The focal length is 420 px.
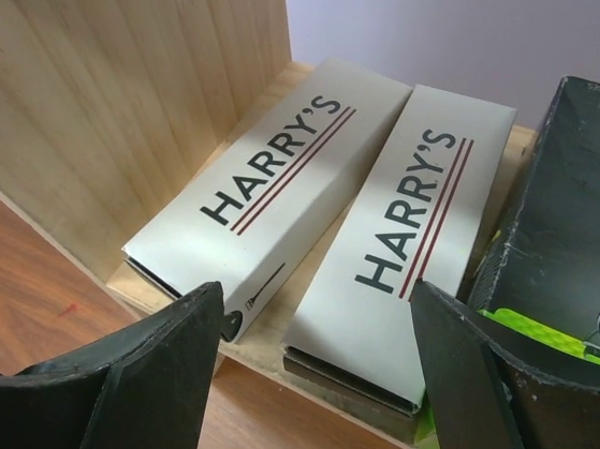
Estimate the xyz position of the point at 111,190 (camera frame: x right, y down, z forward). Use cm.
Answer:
(-8.7, -1.6, 20.0)

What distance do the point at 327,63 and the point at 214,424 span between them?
12.49 inches

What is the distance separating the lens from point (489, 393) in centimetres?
7.9

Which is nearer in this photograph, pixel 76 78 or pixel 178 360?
pixel 178 360

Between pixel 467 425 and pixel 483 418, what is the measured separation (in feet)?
0.036

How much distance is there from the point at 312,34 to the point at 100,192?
0.269 metres

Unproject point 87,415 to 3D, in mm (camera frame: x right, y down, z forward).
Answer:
(-32, 29, 64)

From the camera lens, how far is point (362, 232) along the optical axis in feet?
0.601

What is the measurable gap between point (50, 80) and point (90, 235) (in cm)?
7.1

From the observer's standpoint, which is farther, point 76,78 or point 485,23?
point 485,23

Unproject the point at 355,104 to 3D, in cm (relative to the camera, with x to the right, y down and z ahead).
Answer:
(3.0, -6.5, 22.8)

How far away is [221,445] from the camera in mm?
367

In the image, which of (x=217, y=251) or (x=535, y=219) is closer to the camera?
(x=535, y=219)

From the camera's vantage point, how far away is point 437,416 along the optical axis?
0.378ft

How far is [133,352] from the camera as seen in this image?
0.085 meters

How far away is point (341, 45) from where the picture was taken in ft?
1.243

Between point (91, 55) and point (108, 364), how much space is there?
0.443 feet

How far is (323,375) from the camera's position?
160 millimetres

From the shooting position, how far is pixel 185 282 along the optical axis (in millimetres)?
177

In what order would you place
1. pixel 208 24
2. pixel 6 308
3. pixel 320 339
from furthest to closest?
1. pixel 6 308
2. pixel 208 24
3. pixel 320 339

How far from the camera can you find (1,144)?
0.148 m

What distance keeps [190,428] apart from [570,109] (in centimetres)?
20.5

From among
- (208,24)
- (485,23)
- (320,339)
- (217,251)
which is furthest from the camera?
(485,23)
